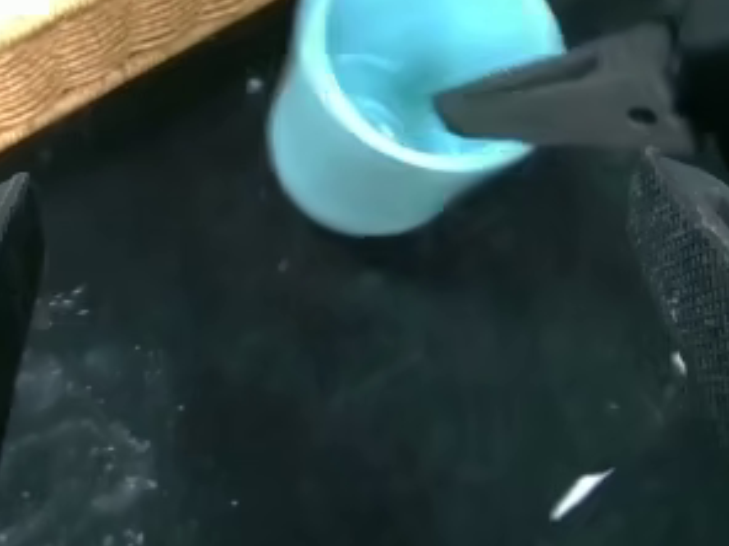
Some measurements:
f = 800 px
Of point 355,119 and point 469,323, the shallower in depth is point 355,119.
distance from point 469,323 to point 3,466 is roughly 0.18 m
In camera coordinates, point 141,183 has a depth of 0.31 m.
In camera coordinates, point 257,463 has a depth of 0.28 m.
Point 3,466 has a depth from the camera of 0.27 m.
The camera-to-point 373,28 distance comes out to 0.27 m.
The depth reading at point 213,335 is 0.29 m.
